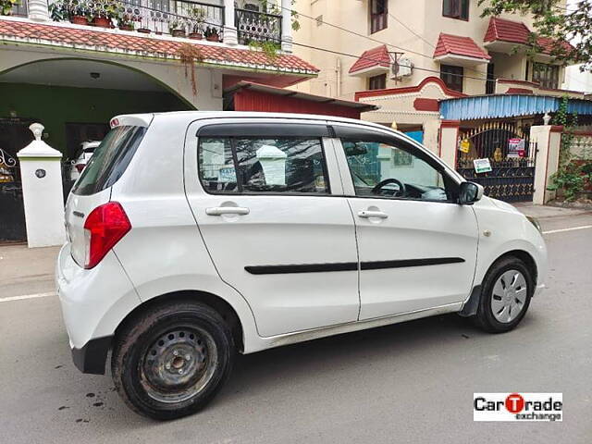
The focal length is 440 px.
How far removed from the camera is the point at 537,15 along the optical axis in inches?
601

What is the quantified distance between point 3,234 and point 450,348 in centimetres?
745

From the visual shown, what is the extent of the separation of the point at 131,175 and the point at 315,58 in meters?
22.4

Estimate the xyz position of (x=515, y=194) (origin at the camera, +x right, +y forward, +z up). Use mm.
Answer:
(6397, 12914, 795)

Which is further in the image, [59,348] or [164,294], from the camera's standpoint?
[59,348]

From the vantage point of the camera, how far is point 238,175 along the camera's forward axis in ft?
9.11

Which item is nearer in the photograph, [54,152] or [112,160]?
[112,160]

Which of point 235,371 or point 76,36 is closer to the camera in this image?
point 235,371

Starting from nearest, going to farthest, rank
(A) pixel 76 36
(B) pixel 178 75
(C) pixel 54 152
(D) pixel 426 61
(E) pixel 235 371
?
(E) pixel 235 371 → (C) pixel 54 152 → (A) pixel 76 36 → (B) pixel 178 75 → (D) pixel 426 61

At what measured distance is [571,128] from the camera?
1343 centimetres

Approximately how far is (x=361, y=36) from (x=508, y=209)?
18201mm

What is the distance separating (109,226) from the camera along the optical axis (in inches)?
94.6

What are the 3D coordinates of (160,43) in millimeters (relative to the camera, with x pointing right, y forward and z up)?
(-3044, 9961, 4020)

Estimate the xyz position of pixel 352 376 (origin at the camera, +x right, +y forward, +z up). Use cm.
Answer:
(40, 313, -110)

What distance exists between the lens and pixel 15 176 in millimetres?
8969

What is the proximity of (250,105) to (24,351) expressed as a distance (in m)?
7.43

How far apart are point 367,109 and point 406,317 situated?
29.5 ft

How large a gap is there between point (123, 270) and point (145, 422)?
0.95 metres

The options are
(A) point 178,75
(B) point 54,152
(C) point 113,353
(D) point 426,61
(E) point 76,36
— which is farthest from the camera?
(D) point 426,61

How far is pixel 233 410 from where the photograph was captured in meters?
2.75

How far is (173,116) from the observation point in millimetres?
2691

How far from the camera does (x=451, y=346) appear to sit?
360 centimetres

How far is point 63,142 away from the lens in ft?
45.0
